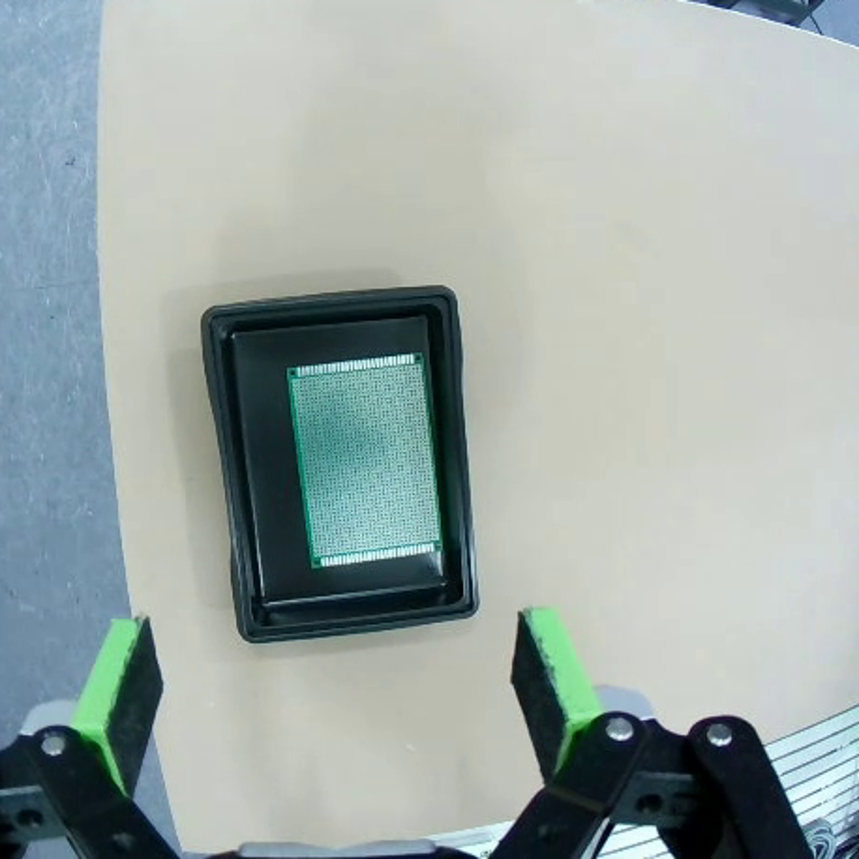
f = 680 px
**Figure out the length of the black tray. I need it in cm. A rough figure will do.**
about 19 cm

**Do you know how wide the black tray is (cm)? A rough figure will do.**
about 13 cm

**Report the depth value at the board. I need it in cm. A rough figure will do.**
about 39 cm

